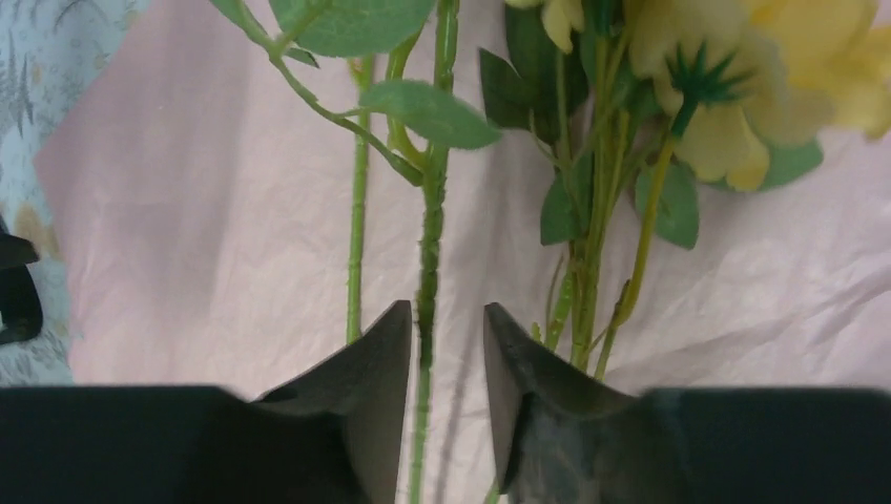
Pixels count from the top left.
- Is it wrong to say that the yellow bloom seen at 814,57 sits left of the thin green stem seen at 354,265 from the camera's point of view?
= yes
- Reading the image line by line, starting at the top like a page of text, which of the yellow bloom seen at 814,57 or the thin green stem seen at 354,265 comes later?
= the thin green stem
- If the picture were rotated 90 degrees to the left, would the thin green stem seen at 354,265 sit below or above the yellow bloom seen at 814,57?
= below
